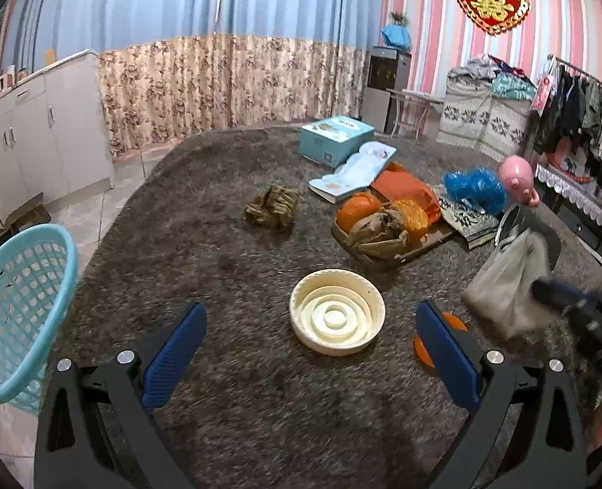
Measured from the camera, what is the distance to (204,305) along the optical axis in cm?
16.6

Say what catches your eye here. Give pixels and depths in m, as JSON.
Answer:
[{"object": "crumpled brown wad", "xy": [271, 207], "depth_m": 0.215}, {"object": "orange bag", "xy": [407, 189], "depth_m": 0.274}, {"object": "blue bag", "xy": [473, 189], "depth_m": 0.259}, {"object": "booklet", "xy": [353, 172], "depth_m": 0.334}, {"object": "pink piggy bank", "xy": [517, 176], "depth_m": 0.315}, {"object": "board", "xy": [432, 243], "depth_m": 0.227}]

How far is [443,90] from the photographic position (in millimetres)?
2052

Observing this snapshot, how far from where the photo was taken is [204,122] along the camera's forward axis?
200.3 centimetres

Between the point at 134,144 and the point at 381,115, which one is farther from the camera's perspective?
the point at 381,115

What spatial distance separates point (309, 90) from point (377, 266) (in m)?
2.746

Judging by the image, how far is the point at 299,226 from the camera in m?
0.246

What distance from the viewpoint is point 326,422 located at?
0.372ft

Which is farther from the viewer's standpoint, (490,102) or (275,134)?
(490,102)

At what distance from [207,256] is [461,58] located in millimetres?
2941

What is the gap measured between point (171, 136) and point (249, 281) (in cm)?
226.4

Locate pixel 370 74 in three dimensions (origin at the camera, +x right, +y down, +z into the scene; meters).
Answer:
(0.801, -1.968, 2.418)

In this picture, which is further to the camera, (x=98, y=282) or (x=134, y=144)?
(x=134, y=144)

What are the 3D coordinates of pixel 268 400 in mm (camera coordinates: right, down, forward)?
(-19, 86, 122)

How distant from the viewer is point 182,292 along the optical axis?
0.171 meters

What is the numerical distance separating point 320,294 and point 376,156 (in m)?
0.247

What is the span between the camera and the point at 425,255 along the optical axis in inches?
8.71

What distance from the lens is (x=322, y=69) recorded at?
2.269 meters
